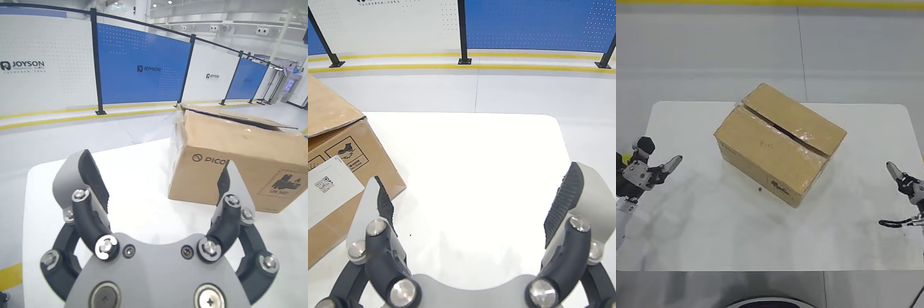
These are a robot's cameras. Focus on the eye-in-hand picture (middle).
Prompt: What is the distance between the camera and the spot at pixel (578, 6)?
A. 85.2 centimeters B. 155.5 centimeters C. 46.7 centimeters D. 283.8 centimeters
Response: B.

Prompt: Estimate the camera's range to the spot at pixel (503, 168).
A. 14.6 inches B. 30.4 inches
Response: A.

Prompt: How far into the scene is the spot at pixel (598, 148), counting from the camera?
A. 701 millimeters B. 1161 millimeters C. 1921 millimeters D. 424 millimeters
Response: B.

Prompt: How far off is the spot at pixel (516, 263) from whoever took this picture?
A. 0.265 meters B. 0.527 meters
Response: A.

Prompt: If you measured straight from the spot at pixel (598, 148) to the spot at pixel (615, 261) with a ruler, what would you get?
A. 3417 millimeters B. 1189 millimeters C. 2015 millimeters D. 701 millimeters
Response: D.

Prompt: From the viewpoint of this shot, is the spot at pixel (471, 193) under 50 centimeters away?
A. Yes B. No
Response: A.

